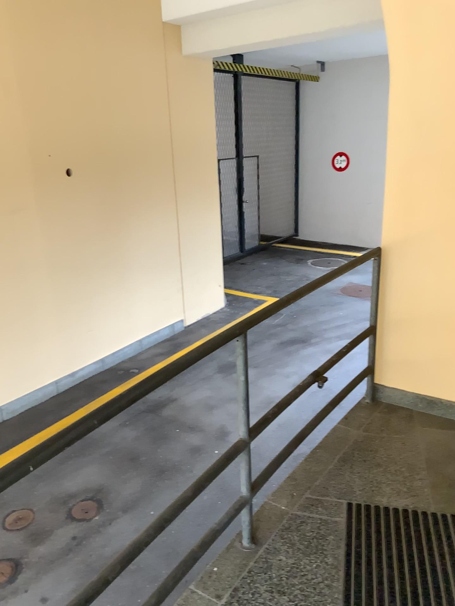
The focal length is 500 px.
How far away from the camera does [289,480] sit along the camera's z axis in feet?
7.73

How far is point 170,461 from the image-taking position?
3.98 m

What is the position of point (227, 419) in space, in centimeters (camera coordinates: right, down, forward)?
(1, 112, 461)

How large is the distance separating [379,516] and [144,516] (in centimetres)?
185

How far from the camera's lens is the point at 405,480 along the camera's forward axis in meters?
2.32

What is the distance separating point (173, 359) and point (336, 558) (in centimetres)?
109

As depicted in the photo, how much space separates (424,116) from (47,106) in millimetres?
3481

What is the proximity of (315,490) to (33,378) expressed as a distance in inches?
138

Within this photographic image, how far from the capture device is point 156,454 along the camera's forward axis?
407 centimetres

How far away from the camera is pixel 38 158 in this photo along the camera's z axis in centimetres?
462

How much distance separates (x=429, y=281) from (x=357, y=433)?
2.97ft

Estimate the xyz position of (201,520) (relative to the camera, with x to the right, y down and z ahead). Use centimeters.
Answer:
(-15, 136, 306)

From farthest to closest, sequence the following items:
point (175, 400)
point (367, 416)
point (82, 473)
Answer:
point (175, 400), point (82, 473), point (367, 416)

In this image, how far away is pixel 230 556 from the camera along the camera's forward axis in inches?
76.1

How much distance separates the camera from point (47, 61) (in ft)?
15.0

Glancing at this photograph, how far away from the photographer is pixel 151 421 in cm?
453

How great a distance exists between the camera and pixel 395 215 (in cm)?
269

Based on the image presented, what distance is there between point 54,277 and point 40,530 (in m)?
2.44

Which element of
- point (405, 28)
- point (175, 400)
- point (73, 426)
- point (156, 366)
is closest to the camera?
point (73, 426)

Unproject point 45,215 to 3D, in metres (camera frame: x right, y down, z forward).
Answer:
(-1.72, -0.77, 4.78)

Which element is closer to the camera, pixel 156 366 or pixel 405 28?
pixel 156 366

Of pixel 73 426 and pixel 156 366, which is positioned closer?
pixel 73 426
